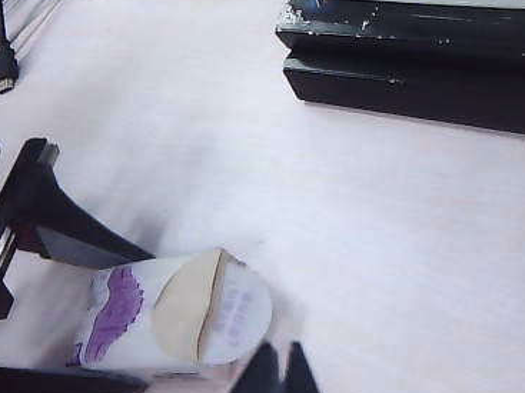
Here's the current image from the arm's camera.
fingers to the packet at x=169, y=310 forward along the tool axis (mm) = 133
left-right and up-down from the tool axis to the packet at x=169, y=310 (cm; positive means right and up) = [-7.2, -14.6]
